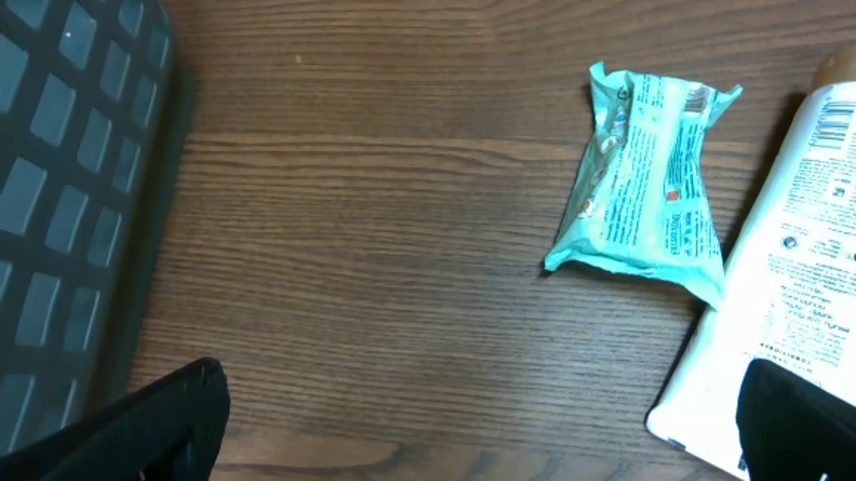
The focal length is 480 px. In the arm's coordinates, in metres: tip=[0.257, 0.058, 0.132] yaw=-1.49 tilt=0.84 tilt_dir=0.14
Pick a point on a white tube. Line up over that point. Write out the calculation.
White tube: pixel (815, 244)
Spot straight below the gripper: (492, 400)
Error right in the image ~ 0.143 m
Error up in the image ~ 0.064 m
Image right, in the arm's axes = (cos(yaw), sin(yaw)) = (cos(-1.49), sin(-1.49)) = (0.081, -0.997)
Image up, in the arm's axes = (-sin(yaw), cos(yaw)) = (0.997, 0.081)
Move = error right * image right + error up * image up = 0.143 * (0.081, -0.997) + 0.064 * (0.997, 0.081) = (0.075, -0.137) m
Goal = tip + move = (0.257, 0.058) + (0.075, -0.137) = (0.332, -0.079) m
Length of the move = sqrt(0.075**2 + (-0.137)**2) = 0.156 m
Already lined up (within 0.02 m)? 0.156 >= 0.02, so no
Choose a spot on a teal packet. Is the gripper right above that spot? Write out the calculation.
Teal packet: pixel (643, 178)
Spot straight below the gripper: (492, 400)
Error right in the image ~ 0.073 m
Error up in the image ~ 0.099 m
Image right, in the arm's axes = (cos(yaw), sin(yaw)) = (cos(-1.49), sin(-1.49)) = (0.081, -0.997)
Image up, in the arm's axes = (-sin(yaw), cos(yaw)) = (0.997, 0.081)
Move = error right * image right + error up * image up = 0.073 * (0.081, -0.997) + 0.099 * (0.997, 0.081) = (0.105, -0.065) m
Goal = tip + move = (0.257, 0.058) + (0.105, -0.065) = (0.362, -0.007) m
Length of the move = sqrt(0.105**2 + (-0.065)**2) = 0.123 m
Lined up (within 0.02 m)? 0.123 >= 0.02, so no
